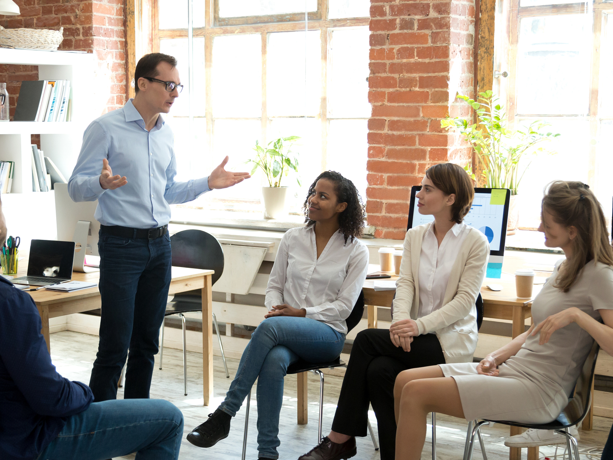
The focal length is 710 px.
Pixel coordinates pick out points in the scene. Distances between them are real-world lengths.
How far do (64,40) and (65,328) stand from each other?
2.04 metres

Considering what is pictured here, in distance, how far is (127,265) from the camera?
8.79 feet

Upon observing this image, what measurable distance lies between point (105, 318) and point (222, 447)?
810 mm

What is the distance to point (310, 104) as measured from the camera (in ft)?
14.9

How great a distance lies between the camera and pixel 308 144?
4558 mm

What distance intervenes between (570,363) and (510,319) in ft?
2.09

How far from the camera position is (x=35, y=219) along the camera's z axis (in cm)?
467

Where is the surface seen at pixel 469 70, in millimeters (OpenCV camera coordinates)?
(901, -883, 3962)

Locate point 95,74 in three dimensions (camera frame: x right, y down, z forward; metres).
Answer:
(-1.45, -1.07, 4.83)

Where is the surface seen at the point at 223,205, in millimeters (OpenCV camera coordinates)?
(-577, -173, 4921)

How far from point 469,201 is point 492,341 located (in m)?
1.18

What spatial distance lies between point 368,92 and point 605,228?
196 centimetres

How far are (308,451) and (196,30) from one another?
311cm

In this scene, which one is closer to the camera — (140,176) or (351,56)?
(140,176)

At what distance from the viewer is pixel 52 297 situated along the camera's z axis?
276 centimetres

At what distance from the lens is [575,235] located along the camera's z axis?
227 cm

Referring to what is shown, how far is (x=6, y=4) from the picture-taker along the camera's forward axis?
4312 mm

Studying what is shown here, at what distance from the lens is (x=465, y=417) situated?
224 cm

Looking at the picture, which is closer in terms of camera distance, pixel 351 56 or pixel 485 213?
pixel 485 213

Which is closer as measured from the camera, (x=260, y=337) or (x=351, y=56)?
(x=260, y=337)

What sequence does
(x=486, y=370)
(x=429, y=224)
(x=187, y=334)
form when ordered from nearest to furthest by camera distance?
(x=486, y=370) < (x=429, y=224) < (x=187, y=334)

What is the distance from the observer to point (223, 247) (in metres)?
4.34

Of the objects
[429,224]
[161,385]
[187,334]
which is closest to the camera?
[429,224]
